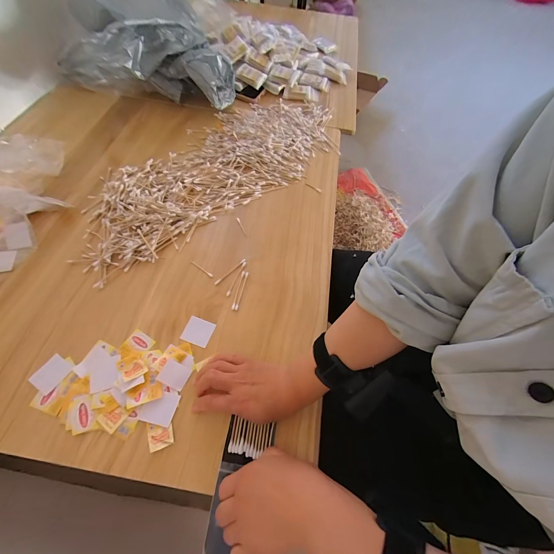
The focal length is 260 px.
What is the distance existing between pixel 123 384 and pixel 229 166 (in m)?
0.46

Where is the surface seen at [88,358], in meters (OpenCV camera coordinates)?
(-0.268, 0.115, 0.369)

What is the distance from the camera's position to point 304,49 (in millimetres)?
826

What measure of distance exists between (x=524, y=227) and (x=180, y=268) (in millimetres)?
438

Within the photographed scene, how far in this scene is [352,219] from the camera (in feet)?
3.69

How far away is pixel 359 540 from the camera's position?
20.3 centimetres

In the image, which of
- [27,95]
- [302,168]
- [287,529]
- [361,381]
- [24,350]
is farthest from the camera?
[27,95]

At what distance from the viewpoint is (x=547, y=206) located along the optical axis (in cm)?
16.3

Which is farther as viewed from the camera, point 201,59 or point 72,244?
point 201,59

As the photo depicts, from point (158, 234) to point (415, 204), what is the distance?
4.148ft

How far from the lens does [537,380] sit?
0.18 metres

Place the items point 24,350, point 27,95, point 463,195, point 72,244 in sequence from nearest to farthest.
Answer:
point 463,195 → point 24,350 → point 72,244 → point 27,95

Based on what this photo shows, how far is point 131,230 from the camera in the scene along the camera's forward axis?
0.47m

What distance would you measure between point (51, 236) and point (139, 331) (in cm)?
26.7

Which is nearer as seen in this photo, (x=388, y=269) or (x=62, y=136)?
(x=388, y=269)

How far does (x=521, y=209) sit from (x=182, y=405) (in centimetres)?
40.3

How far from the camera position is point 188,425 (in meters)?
0.34

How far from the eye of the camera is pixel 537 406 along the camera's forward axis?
173 mm

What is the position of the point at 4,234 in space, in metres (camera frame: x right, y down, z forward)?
(-0.484, -0.076, 0.461)

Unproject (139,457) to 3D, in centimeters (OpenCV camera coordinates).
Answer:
(-16.8, 22.0, 31.7)

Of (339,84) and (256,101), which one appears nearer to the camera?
(256,101)

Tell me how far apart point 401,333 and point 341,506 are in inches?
6.14

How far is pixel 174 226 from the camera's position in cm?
48.3
